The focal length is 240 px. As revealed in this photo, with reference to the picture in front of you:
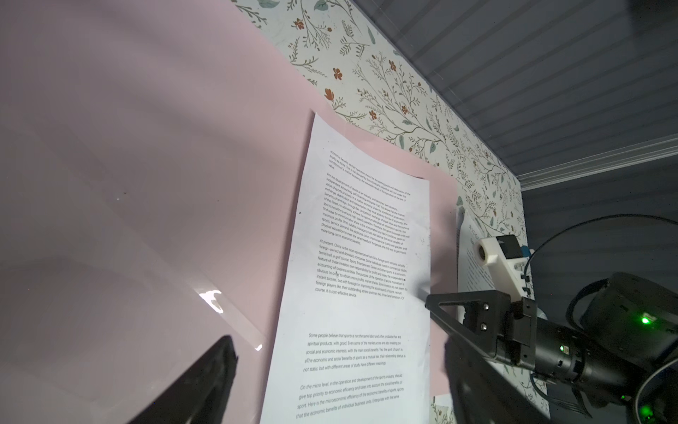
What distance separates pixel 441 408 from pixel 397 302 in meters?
0.157

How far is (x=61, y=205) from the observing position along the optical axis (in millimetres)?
149

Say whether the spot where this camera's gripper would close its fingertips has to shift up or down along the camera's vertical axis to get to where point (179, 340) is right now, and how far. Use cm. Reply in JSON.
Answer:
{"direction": "down", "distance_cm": 3.6}

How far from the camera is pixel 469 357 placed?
7.9 cm

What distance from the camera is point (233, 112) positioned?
0.227 m

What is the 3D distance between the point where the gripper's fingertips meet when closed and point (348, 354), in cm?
18.3

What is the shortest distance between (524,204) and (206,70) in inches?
37.09

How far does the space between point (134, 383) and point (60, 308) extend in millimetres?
62

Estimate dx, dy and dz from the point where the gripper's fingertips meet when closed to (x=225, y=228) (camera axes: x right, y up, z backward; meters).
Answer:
(-0.096, 0.038, -0.110)

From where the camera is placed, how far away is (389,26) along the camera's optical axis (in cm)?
44.6

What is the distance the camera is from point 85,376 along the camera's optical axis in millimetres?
142

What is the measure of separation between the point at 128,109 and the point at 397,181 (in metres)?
0.309

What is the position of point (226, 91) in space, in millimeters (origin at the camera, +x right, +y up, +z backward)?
(-108, 108, -226)

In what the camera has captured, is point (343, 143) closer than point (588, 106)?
Yes

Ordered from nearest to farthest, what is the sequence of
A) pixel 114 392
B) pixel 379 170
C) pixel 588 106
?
1. pixel 114 392
2. pixel 379 170
3. pixel 588 106

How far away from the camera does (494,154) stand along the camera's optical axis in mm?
718

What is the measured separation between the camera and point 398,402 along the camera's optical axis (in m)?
0.284

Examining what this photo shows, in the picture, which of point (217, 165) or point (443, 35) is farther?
point (443, 35)

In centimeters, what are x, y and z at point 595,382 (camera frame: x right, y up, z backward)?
(25.9, -16.0, -23.9)

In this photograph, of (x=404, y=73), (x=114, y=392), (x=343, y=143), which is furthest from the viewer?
(x=404, y=73)

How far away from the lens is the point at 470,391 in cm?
7.7

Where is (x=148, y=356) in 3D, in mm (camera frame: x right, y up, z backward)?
(-129, -91, -160)

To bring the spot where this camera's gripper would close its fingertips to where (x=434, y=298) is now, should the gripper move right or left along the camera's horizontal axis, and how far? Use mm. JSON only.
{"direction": "right", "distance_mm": 117}

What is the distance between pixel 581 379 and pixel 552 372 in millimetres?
23

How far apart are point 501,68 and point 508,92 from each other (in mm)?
69

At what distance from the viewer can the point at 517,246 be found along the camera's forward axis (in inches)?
11.79

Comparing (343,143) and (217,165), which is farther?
(343,143)
